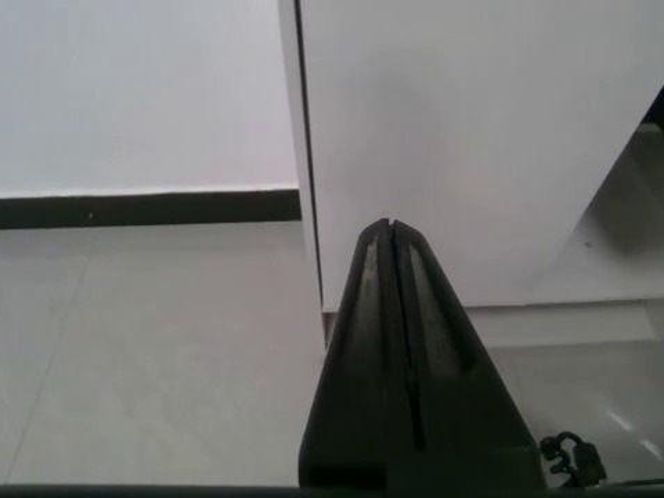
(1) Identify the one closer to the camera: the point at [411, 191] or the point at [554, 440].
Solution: point at [411, 191]
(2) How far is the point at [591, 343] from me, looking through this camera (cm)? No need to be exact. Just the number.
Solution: 54
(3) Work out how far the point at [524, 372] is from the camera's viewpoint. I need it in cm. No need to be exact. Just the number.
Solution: 52
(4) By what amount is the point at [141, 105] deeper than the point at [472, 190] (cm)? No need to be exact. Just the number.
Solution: 20
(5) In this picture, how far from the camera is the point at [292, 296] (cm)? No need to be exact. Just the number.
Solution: 59
